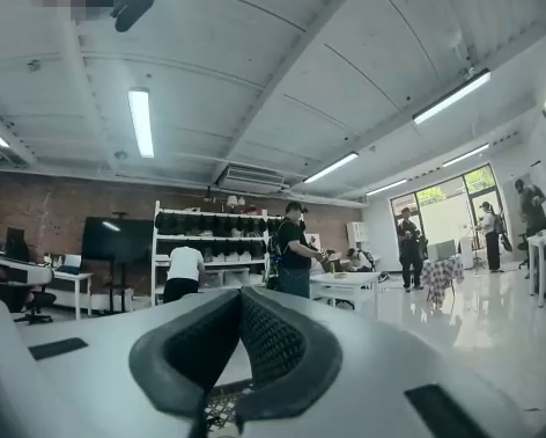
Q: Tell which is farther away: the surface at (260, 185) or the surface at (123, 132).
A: the surface at (260, 185)
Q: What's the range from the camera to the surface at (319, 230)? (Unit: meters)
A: 4.92 m
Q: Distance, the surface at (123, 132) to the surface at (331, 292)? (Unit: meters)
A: 3.83 m
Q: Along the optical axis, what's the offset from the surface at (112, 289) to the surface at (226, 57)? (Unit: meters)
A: -0.85 m
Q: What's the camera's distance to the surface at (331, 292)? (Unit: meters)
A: 2.41 m
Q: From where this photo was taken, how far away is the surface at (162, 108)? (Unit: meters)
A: 1.61 m
